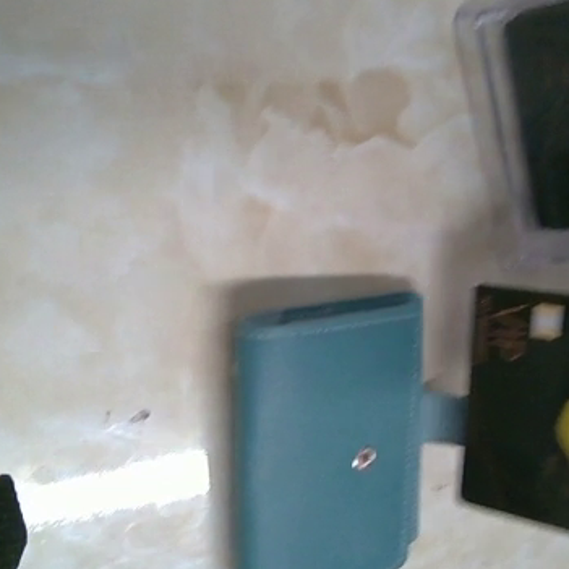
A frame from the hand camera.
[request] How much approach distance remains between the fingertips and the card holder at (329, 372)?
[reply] roughly 10.5 cm
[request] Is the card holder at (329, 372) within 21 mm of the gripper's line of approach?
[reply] no
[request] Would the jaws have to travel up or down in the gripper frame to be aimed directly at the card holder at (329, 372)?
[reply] down
